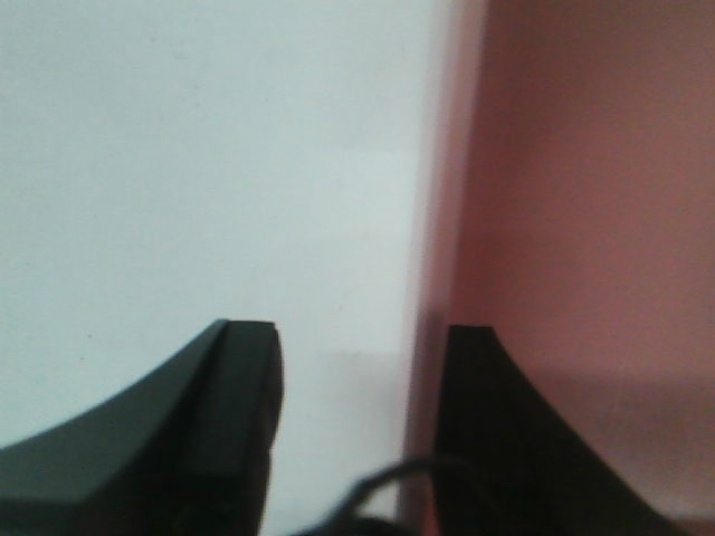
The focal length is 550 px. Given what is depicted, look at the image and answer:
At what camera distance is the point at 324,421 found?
8.34 inches

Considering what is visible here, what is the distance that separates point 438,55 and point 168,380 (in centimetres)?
14.1

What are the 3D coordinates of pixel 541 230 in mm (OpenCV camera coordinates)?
(64, -4, 183)

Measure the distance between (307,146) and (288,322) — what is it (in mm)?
65

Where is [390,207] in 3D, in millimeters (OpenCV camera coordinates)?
(16, -13, 196)

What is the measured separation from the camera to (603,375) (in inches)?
7.34

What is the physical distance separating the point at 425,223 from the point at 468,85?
4.9 cm

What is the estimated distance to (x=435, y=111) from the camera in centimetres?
18.8

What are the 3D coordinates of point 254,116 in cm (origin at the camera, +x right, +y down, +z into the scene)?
(-3.2, -4.4, 19.3)

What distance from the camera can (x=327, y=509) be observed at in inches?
8.58

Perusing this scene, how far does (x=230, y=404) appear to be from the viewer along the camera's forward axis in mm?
89

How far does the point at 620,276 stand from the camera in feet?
0.590

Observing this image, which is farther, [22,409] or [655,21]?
[22,409]

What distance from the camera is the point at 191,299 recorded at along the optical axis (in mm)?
208

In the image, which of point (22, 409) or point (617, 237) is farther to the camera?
point (22, 409)

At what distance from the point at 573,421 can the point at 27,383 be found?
203 mm

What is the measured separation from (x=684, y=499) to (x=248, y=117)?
0.646 feet

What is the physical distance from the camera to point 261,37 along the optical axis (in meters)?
0.187

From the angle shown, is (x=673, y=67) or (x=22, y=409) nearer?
(x=673, y=67)

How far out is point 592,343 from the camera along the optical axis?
0.609 ft

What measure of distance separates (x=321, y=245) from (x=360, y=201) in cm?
2.1
